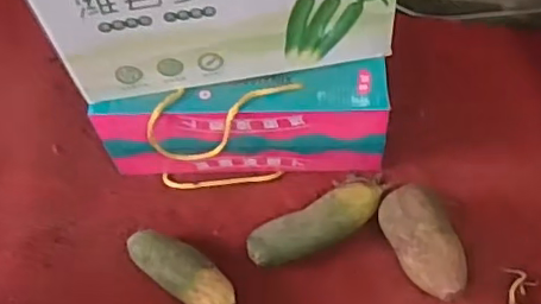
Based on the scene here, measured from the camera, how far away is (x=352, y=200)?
2.573ft

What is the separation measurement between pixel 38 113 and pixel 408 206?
52.0 cm

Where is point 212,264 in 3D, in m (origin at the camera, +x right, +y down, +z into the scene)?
(-0.066, 0.132, 0.787)

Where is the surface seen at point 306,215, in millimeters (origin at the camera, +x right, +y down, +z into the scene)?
(43, 75, 777)

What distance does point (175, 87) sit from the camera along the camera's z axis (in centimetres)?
76.6

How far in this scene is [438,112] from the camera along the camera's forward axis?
918mm

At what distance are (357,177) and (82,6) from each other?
15.13 inches

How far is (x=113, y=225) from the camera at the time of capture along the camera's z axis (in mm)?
855

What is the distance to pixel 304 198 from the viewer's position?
2.801 ft

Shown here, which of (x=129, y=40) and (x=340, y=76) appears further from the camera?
(x=340, y=76)

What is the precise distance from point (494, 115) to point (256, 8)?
409 millimetres

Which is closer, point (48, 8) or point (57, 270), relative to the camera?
point (48, 8)

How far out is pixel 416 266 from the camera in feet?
2.443

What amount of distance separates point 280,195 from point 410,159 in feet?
0.587

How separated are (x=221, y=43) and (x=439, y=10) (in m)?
0.410

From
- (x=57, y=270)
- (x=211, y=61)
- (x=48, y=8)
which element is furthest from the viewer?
(x=57, y=270)

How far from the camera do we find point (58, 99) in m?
0.956

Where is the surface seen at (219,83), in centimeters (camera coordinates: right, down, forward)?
(-5.5, -7.7, 77.0)

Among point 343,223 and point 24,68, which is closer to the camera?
point 343,223

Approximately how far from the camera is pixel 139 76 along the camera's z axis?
75.3 centimetres

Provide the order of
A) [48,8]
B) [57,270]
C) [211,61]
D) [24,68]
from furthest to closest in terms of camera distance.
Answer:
[24,68]
[57,270]
[211,61]
[48,8]

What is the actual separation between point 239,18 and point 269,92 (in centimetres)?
9.7

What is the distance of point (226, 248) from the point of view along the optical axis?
805 millimetres
